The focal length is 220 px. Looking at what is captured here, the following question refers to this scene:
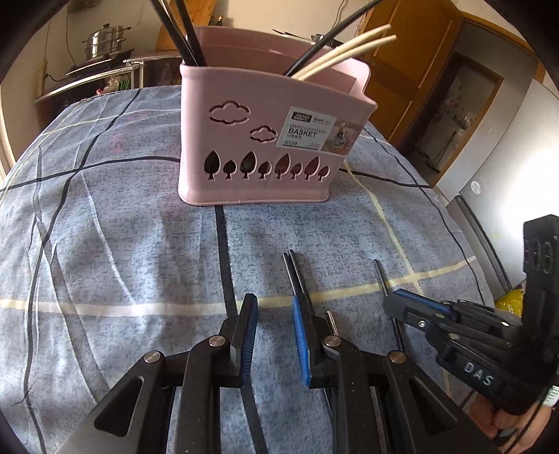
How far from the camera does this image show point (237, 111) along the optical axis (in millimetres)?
115

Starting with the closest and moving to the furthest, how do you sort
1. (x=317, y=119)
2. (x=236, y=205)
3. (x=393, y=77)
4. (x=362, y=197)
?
(x=317, y=119) → (x=236, y=205) → (x=362, y=197) → (x=393, y=77)

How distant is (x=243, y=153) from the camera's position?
0.147 m

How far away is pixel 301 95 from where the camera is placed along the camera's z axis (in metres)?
0.114

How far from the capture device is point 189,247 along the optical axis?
0.141 metres

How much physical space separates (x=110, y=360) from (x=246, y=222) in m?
0.140

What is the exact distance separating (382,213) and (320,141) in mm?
120

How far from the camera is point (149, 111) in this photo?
0.245m

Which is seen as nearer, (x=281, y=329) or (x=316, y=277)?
(x=281, y=329)

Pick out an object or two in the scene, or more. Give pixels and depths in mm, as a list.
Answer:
- pink plastic chopstick basket (269, 139): 142 mm
- white sticker (311, 131): 143 mm

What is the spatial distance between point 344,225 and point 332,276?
2.34 inches

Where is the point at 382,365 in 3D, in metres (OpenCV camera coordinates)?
(0.041, 0.047, 0.067)

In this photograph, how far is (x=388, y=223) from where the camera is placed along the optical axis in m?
0.217

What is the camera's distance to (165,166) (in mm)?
181

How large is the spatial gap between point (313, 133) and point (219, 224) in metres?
0.099

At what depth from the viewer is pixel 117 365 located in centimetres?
8.3

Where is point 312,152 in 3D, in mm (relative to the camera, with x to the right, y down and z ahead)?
(29, -74, 162)

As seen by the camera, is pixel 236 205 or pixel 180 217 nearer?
pixel 180 217
